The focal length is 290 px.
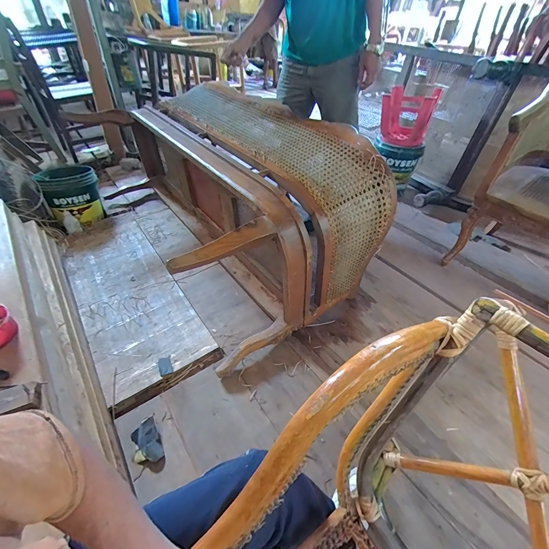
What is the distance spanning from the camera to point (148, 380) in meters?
0.991

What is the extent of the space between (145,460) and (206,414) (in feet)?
0.647

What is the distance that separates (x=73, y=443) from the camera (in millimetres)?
325

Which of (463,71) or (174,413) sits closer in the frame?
(174,413)

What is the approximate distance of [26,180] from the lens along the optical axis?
1.609 metres

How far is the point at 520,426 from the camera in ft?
1.834

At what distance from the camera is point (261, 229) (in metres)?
0.793

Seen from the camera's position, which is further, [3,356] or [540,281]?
[540,281]

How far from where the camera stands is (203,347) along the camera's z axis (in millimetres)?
1086

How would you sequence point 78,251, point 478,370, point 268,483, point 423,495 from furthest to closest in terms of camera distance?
1. point 78,251
2. point 478,370
3. point 423,495
4. point 268,483

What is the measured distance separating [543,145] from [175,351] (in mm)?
1798

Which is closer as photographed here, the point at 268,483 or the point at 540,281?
the point at 268,483

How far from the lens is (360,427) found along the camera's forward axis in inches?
20.60

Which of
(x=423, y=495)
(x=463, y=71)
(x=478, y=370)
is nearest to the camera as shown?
(x=423, y=495)

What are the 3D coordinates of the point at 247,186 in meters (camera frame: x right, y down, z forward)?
(-0.087, -0.285, 0.937)

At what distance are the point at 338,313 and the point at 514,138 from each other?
2.970ft

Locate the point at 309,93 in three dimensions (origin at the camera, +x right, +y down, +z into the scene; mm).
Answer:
(168, -863, 1384)

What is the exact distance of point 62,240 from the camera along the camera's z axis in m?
1.530

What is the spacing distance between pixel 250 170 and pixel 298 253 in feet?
1.101

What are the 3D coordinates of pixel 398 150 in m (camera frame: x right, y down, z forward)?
(0.762, -0.765, 1.784)

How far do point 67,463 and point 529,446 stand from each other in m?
0.754

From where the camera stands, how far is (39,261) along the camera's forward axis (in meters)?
1.142

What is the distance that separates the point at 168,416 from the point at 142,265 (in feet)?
2.559
